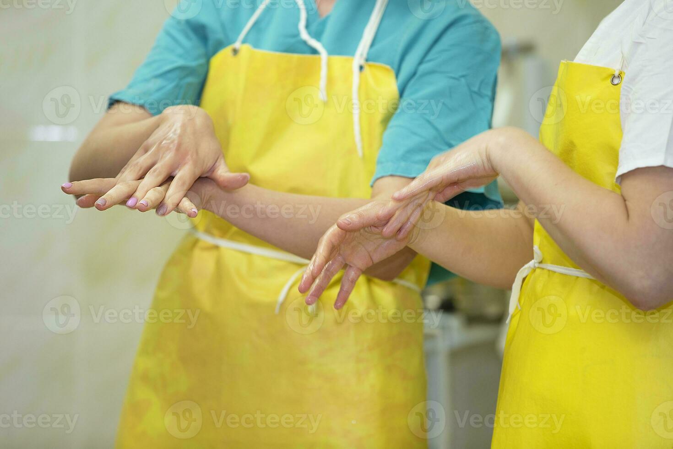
Ranking pixel (643, 333) and the white apron waist tie at pixel (279, 256) by distance from the camera, which comes out farther?
(1) pixel (643, 333) (2) the white apron waist tie at pixel (279, 256)
2

Measure the straight-line distance from the white apron waist tie at pixel (279, 256) to pixel (387, 55).
(1) 14.0 centimeters (2) 29.0 centimeters
2

How far away does pixel (387, 55) sit from the point where this was shot?
(1) 114.9 centimeters (2) 67.0 centimeters (3) 39.1 centimeters
1

how far away is pixel (213, 35) from the camera in this shot
(1) 118.6 centimeters (2) 402.6 centimeters (3) 267.9 centimeters (4) 178.3 centimeters
1

Looking at this photo, what's the depth of pixel (336, 29)?
(1) 73.5 centimeters (2) 116.7 centimeters
2

I need the actual distance from pixel (336, 29) to pixel (213, 35), not the on-screen one.
(1) 26.1 centimeters (2) 67.2 centimeters (3) 16.2 centimeters (4) 41.8 centimeters
3

